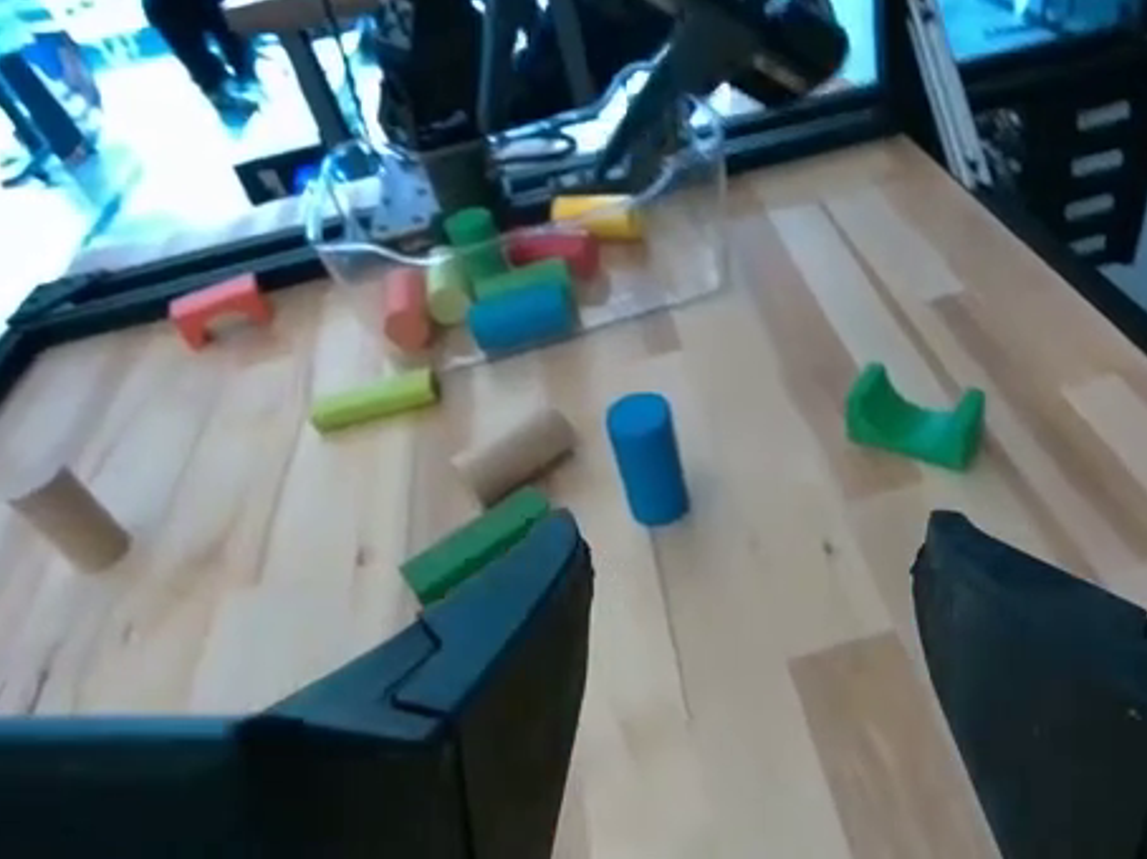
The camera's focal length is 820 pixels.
The estimated width of the blue cylinder @ (642, 415) is 29mm.
Straight-line distance, the blue cylinder @ (642, 415) to the tan cylinder @ (496, 466): 95mm.
The camera sees the blue cylinder @ (642, 415) at a depth of 365mm.
